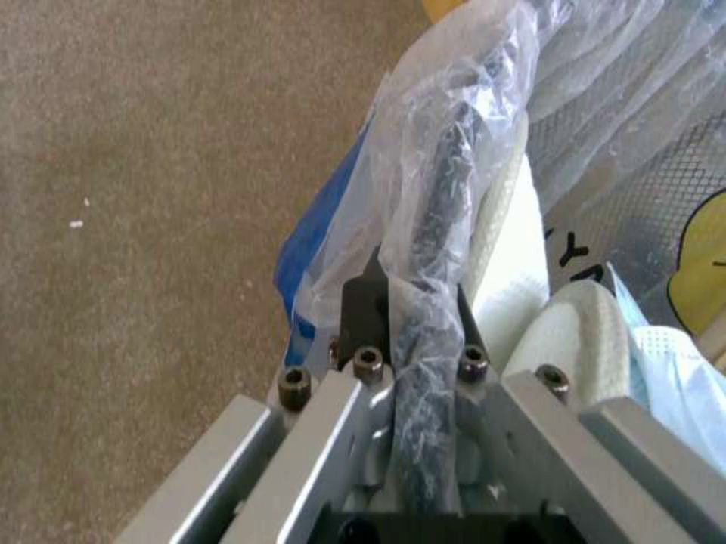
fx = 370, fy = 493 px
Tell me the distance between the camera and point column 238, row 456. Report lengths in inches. 3.0
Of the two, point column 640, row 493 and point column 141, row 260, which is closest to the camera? point column 640, row 493
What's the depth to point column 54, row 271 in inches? 14.4
